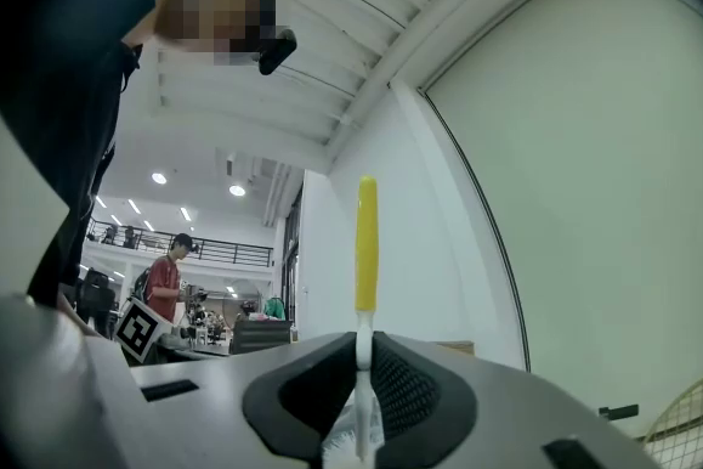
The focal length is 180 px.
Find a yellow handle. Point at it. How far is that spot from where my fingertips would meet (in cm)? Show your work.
Where the fingertips would meet: at (358, 329), depth: about 10.7 cm
Yellow handle: at (367, 243), depth: about 10.9 cm
Ahead = object depth - fingertip depth = 10.9 - 10.7 = 0.2 cm
Right of the fingertips: about 0.6 cm
Down from the fingertips: about -5.3 cm
Straight-line distance = sqrt(ahead^2 + right^2 + down^2) = sqrt(0.2^2 + 0.6^2 + (-5.3)^2) = 5.3 cm
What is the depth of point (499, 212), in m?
0.662
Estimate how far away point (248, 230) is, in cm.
603.7
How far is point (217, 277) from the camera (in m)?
5.115
